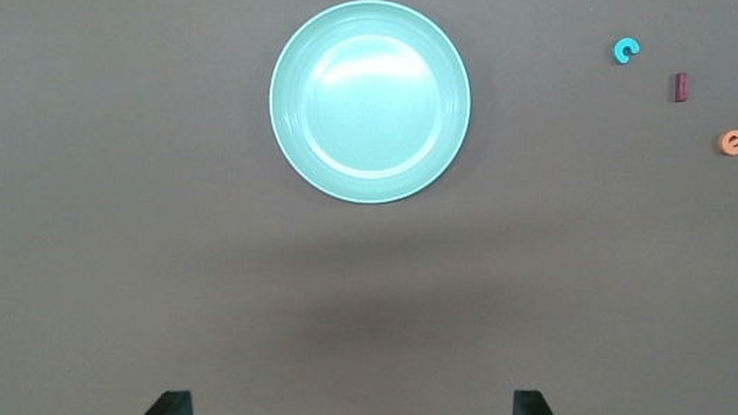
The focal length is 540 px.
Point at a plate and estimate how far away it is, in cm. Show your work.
Position in the image: (371, 97)
Endpoints: (370, 0), (370, 203)
Span in the image = 203 - 0 = 203 px
Physical span ≈ 19.8 cm
Depth = focal length · physical span / span in the image = 540 · 19.8 / 203 = 52.7 cm
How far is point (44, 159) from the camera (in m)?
0.567
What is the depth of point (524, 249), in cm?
57.9
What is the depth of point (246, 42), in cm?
54.7
